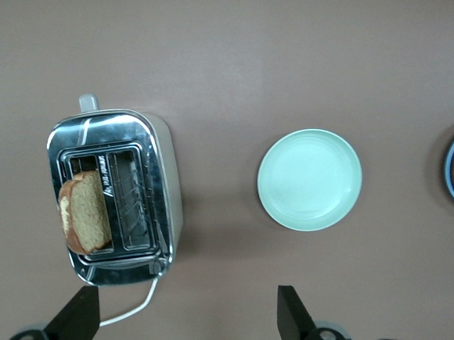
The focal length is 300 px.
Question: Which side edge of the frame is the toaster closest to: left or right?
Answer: Left.

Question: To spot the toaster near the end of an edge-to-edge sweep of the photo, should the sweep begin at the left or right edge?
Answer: Right.

